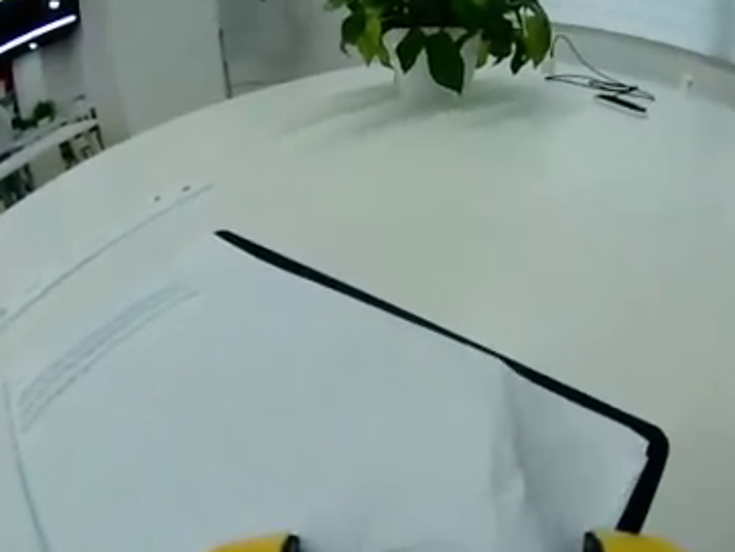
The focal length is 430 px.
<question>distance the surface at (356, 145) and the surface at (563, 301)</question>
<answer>Estimated: 33 cm.</answer>
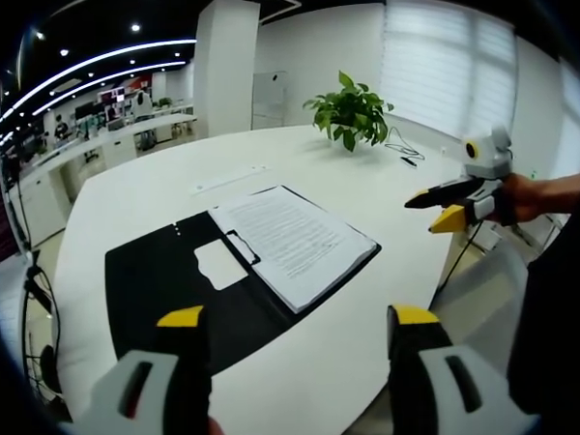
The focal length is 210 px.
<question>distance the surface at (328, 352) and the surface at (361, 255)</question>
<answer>Estimated: 18 cm.</answer>
